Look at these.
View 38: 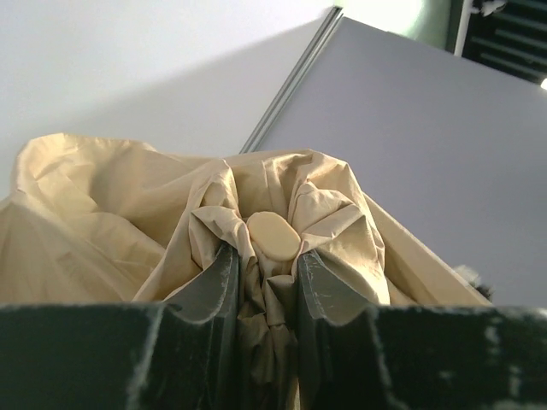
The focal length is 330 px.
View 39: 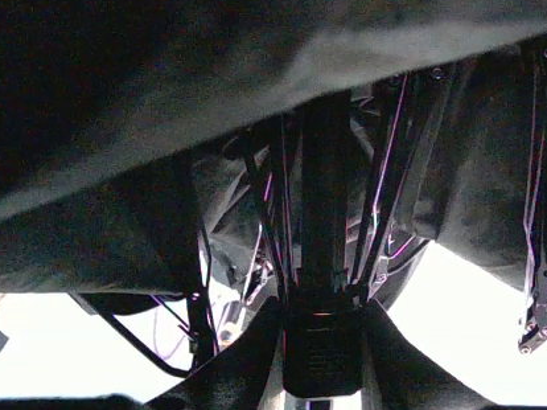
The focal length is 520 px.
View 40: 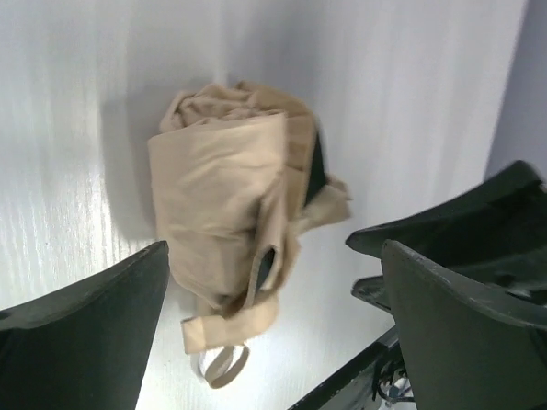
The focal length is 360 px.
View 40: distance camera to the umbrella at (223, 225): 179 millimetres
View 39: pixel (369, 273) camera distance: 129 millimetres
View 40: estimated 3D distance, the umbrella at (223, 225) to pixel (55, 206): 78 millimetres
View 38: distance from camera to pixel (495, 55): 2388 millimetres
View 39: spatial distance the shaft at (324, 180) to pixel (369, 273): 27 millimetres
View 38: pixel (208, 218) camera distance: 117 millimetres
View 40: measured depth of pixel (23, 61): 143 millimetres
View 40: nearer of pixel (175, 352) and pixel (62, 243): pixel (62, 243)
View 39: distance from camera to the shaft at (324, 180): 124 millimetres
